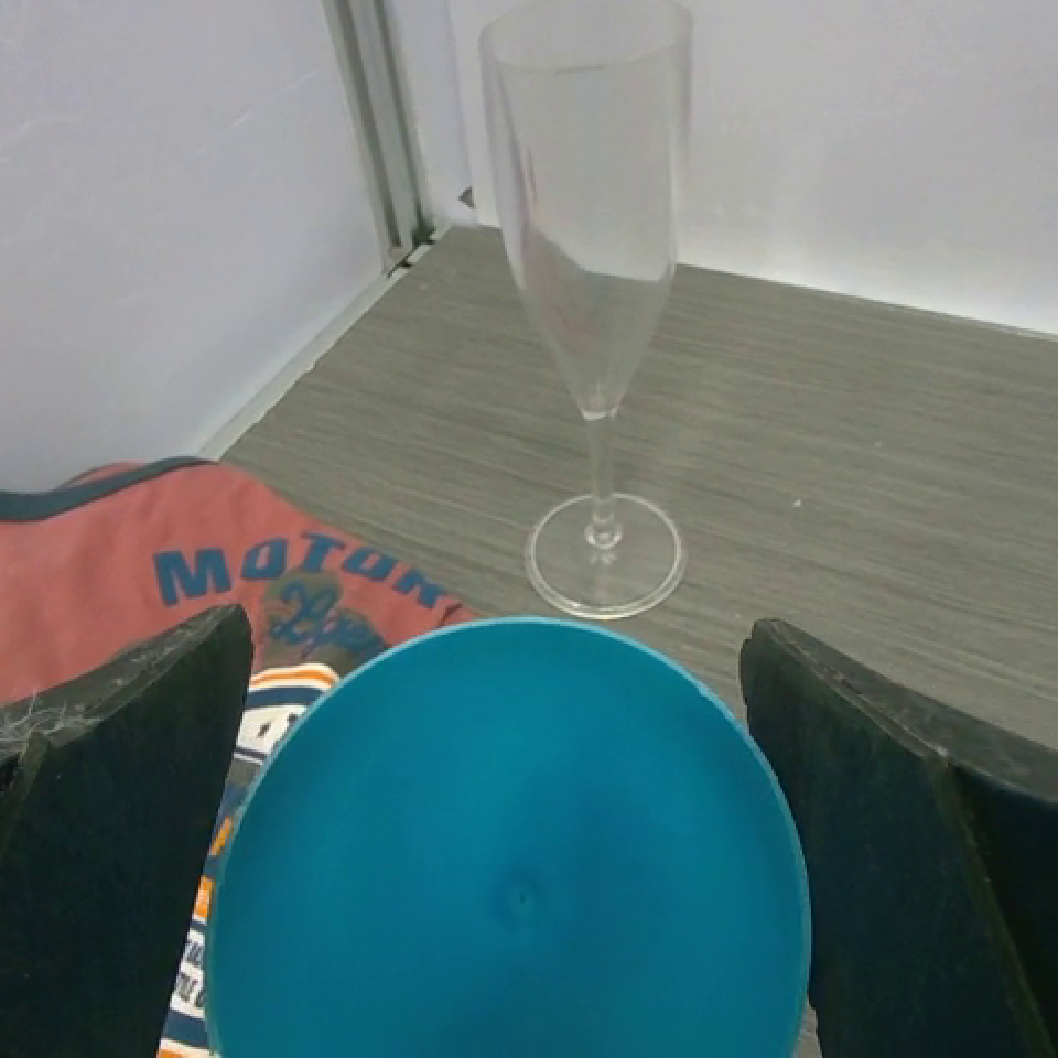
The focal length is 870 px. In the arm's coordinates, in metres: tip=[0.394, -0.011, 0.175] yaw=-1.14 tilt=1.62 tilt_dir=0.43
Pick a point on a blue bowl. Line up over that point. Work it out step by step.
Blue bowl: pixel (519, 847)
Going straight down, the gripper lands at: (544, 939)
Error right in the image ≈ 0.003 m
Error up in the image ≈ -0.036 m (as if seen from straight overhead; perspective puts the point's pixel above the landing spot)
Image right, in the arm's axes = (cos(yaw), sin(yaw)) = (cos(-1.14), sin(-1.14)) = (0.418, -0.909)
Image up, in the arm's axes = (-sin(yaw), cos(yaw)) = (0.909, 0.418)
Move = error right × image right + error up × image up = 0.003 × (0.418, -0.909) + (-0.036) × (0.909, 0.418) = (-0.031, -0.018) m
New position = tip + move = (0.394, -0.011) + (-0.031, -0.018) = (0.363, -0.029) m
Length of the move = √((-0.031)² + (-0.018)²) = 0.036 m
Lined up already (within 0.02 m)? 0.036 ≥ 0.02, so no
